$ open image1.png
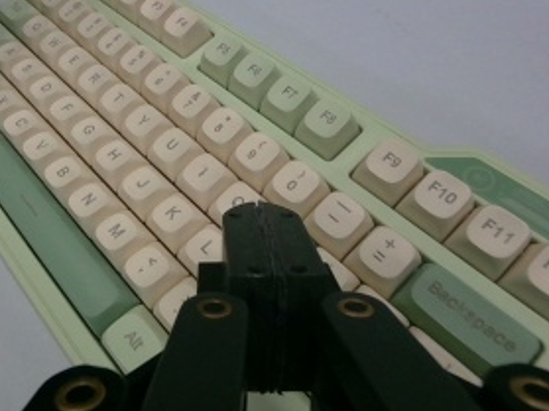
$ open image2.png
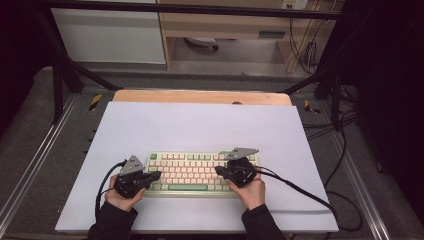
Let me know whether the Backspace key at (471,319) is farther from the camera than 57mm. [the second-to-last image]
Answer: yes
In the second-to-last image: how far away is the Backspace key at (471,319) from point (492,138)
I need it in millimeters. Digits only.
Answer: 106
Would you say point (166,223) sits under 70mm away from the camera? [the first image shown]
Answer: no
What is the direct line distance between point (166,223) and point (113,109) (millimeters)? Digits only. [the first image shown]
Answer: 63
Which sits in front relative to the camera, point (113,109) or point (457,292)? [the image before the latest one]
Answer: point (457,292)
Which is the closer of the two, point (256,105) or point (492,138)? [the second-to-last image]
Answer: point (256,105)
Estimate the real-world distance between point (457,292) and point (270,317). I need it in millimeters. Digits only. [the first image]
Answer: 76
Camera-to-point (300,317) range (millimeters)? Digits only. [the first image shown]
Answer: 77
